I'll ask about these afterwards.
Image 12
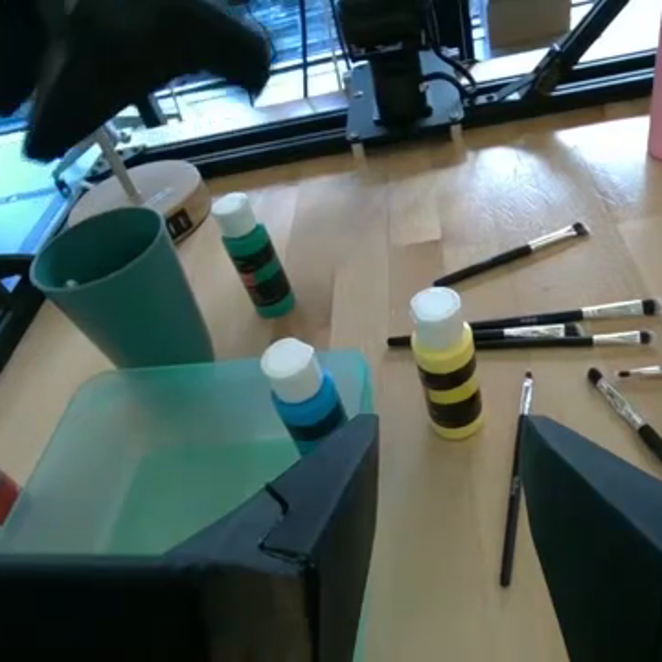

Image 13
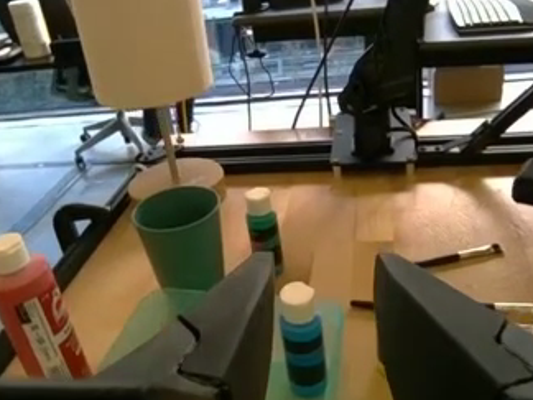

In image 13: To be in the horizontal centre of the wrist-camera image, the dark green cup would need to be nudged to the right.
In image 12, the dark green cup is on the left.
